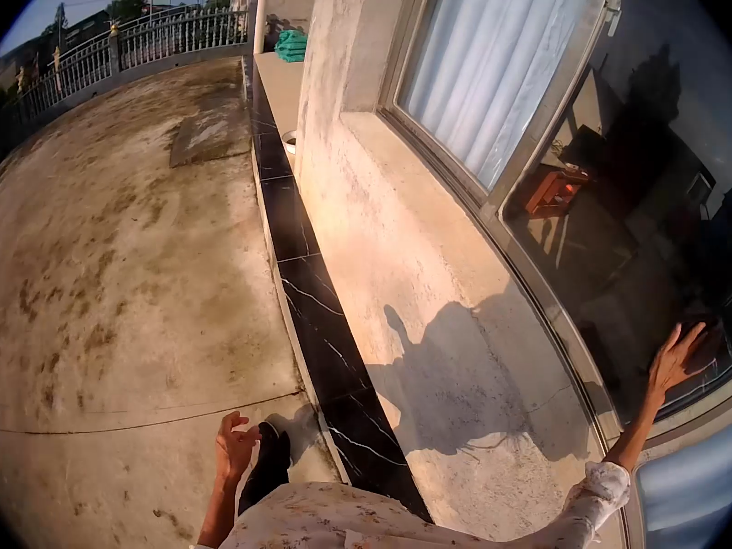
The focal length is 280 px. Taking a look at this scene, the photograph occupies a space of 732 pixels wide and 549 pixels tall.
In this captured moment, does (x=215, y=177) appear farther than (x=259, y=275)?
Yes

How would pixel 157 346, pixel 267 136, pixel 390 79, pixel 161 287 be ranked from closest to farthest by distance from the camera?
pixel 390 79 < pixel 157 346 < pixel 161 287 < pixel 267 136

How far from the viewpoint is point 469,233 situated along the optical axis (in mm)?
670

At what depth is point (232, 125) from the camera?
252.0 centimetres

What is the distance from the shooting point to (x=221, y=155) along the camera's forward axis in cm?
231.5

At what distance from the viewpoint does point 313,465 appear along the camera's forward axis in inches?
42.75

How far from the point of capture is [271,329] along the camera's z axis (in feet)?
4.882

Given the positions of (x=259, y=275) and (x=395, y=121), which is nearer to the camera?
(x=395, y=121)

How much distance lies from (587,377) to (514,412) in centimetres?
18.1

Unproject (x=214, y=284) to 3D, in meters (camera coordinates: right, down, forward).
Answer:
(-0.934, 0.059, 1.567)

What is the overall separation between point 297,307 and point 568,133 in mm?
2918

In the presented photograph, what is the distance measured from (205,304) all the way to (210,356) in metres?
0.330

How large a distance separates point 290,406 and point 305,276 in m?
0.688

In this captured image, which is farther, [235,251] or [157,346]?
[235,251]

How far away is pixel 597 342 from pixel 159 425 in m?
2.489

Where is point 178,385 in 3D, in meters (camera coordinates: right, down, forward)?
(-0.979, 0.575, 1.152)

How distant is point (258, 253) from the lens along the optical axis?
5.733 feet

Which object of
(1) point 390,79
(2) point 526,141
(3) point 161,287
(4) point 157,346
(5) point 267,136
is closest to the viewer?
(2) point 526,141

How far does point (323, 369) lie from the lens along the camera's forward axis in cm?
123.7

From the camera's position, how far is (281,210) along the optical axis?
6.153 feet

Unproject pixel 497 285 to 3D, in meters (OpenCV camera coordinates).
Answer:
(0.299, 0.025, 0.595)

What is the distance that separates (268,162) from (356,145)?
143.3 centimetres

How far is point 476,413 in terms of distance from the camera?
580 millimetres
